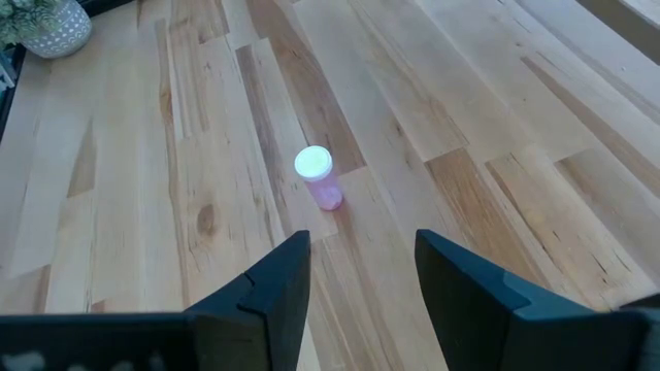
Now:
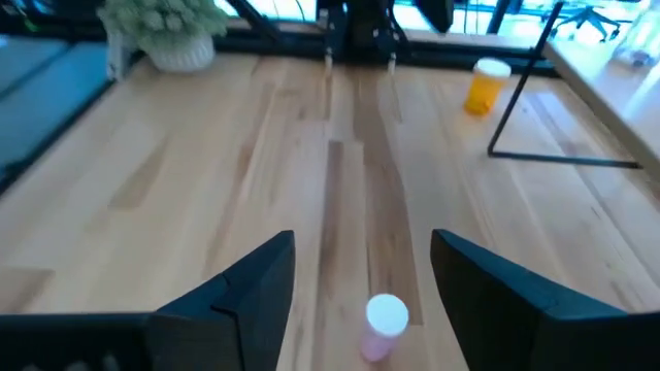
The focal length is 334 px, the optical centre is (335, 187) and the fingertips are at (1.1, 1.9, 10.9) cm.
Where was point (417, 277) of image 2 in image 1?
[350, 128]
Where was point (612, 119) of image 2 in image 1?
out of view
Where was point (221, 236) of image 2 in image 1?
[174, 178]
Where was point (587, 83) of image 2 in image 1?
out of view
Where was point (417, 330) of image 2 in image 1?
[364, 172]
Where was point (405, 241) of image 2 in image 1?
[333, 106]
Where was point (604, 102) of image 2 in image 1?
out of view
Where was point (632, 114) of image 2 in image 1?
out of view
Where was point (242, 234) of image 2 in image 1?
[190, 169]
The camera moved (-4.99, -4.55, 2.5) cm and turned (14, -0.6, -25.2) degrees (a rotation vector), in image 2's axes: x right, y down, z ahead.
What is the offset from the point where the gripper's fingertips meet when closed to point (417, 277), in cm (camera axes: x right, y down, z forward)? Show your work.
Match in image 1: (350, 128)
Lens distortion: small
Without the rotation = (350, 128) rotated by (-14, 0.6, 25.2) degrees = (359, 220)
Parallax in x = 359 - 417 = -58 px
Pixels from centre = 359 - 335 = 24 px
Depth = (focal length * move right - pixels from centre * move ahead) / parallax = (334 * (-4.99) - 24 * 2.5) / (-58) = (-1666.66 - 60) / (-58) = -1726.66 / (-58) = 29.8 cm
Right of the camera = (x - centre x) * depth / focal length = (417 - 335) * 29.8 / 334 = 7.3 cm
Down from the camera = (y - centre y) * depth / focal length = (277 - 187) * 29.8 / 334 = 8.0 cm
Offset = (right, down, depth) - fingertips = (7.3, 8.0, 29.8) - (1.1, 1.9, 10.9) = (6.2, 6.1, 18.9) cm
Between the fingers? no
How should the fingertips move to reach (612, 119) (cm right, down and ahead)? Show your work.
Match in image 1: out of view, so can't triangulate
Estimated depth ≈ 23.0 cm
Right of the camera ≈ 19.3 cm
Down from the camera ≈ -4.8 cm
Offset = (right, down, depth) - fingertips = (19.3, -4.8, 23.0) - (1.1, 1.9, 10.9) = (18.2, -6.7, 12.1) cm
Between the fingers? no
